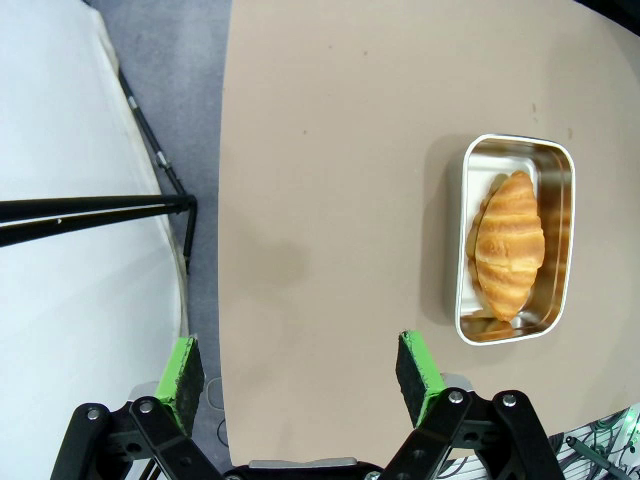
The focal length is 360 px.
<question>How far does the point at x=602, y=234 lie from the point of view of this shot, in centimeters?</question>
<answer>approximately 34.0 centimeters</answer>
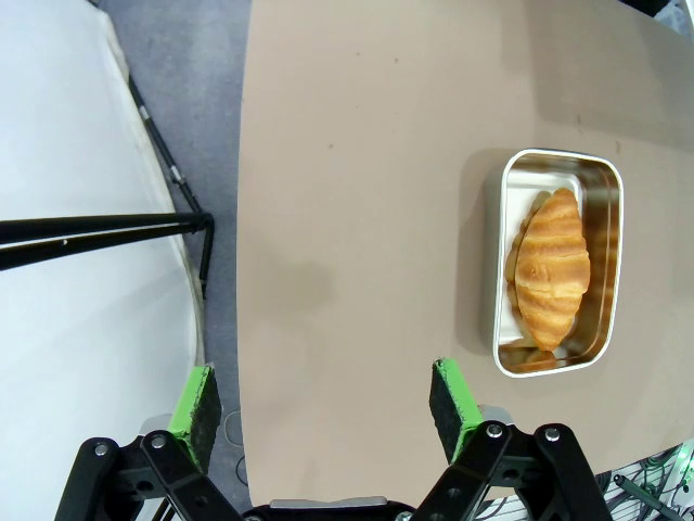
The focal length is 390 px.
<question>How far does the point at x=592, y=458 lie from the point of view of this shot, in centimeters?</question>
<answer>approximately 38.1 centimeters</answer>
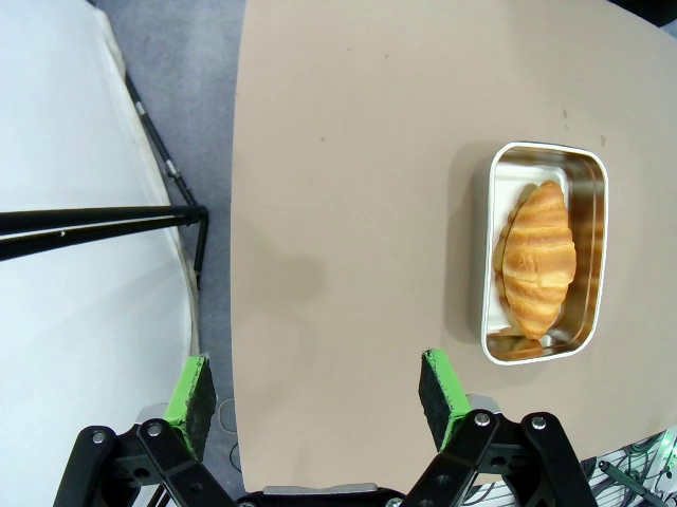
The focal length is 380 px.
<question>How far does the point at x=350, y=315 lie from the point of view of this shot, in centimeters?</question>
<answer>approximately 34.3 centimeters</answer>
